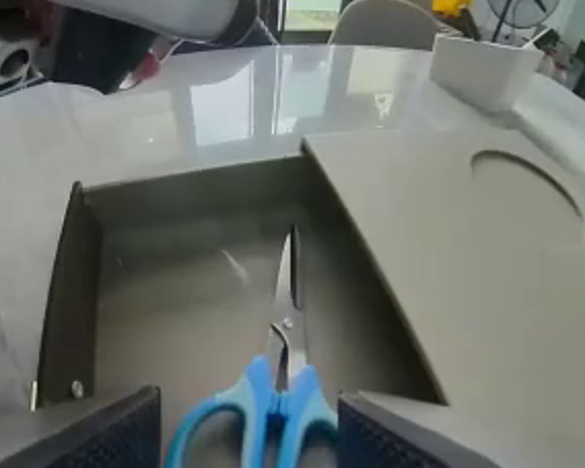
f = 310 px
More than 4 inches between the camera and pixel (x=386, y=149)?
Yes.
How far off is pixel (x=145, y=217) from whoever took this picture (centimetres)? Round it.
16 centimetres.
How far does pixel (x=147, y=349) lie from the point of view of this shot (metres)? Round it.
0.12 metres.
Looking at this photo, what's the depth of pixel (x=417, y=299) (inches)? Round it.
4 inches.
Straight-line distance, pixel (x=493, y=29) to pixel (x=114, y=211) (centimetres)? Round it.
376 centimetres.
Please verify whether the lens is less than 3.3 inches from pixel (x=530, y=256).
No.
